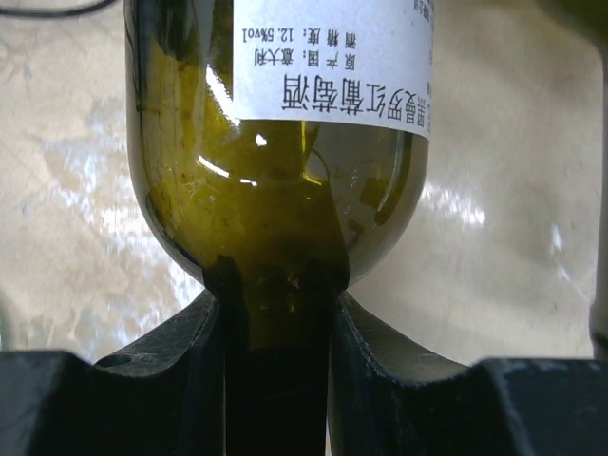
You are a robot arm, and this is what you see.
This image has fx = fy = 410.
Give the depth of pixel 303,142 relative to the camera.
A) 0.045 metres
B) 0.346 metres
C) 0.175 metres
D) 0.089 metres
D) 0.089 metres
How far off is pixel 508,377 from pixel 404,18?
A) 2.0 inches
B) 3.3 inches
B) 3.3 inches
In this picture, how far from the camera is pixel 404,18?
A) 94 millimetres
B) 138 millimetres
A) 94 millimetres
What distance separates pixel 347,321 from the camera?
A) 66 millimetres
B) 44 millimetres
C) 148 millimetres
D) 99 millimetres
D) 99 millimetres
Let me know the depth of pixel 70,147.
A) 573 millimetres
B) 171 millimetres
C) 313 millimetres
B) 171 millimetres
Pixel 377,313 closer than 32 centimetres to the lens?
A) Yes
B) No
A) Yes
